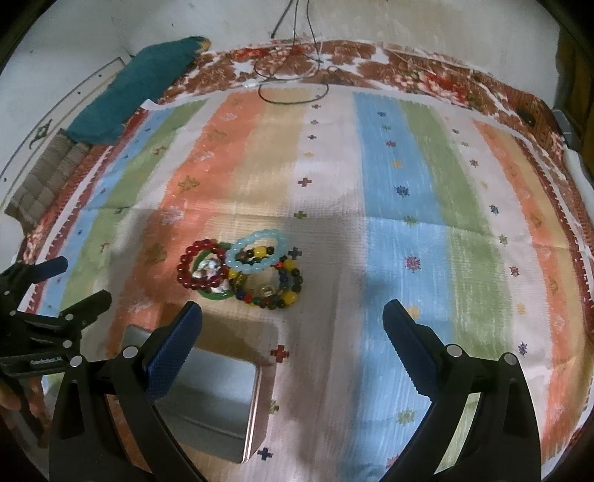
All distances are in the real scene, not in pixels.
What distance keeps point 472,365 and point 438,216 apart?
26.8 cm

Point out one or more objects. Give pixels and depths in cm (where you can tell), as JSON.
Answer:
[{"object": "red bead bracelet", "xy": [200, 270]}, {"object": "open metal tin", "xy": [218, 400], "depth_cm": 13.2}, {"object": "striped mat", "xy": [408, 166], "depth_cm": 32.2}, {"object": "pale blue bead bracelet", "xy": [255, 253]}, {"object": "multicoloured bead bracelet", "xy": [283, 293]}, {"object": "green bangle", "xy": [215, 296]}]

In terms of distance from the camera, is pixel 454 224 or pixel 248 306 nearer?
pixel 248 306

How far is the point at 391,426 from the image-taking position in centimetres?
15.5

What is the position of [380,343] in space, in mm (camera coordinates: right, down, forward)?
(84, 101, 203)

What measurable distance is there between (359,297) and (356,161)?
0.698 ft

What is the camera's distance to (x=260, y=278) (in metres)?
0.252

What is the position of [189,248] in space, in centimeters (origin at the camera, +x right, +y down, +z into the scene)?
(-13.6, 0.8, 26.9)

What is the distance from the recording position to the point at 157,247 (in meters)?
0.279

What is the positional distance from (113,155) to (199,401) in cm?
63.4

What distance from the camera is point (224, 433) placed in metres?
0.119

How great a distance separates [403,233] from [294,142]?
23.6 cm

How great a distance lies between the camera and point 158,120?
0.495 meters

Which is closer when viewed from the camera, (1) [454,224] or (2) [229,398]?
(2) [229,398]

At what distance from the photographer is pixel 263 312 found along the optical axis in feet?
0.766

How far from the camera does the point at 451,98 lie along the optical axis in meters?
0.462

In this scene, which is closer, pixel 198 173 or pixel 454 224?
pixel 454 224

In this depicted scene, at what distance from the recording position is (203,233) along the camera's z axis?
0.287 meters
